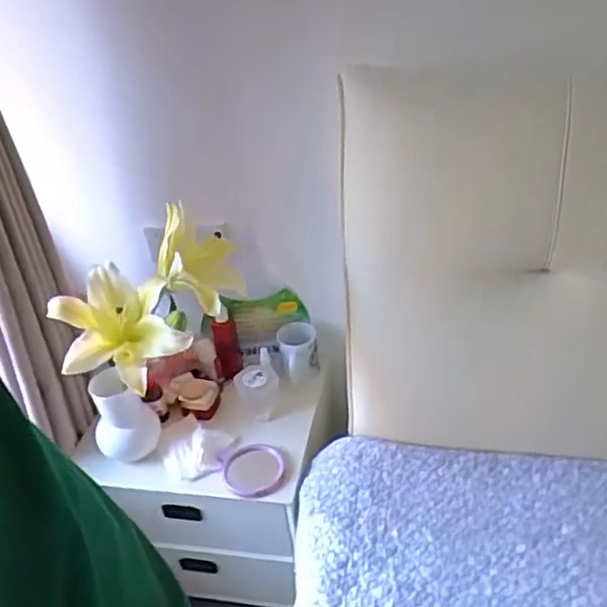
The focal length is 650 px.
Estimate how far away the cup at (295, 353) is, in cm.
130.6
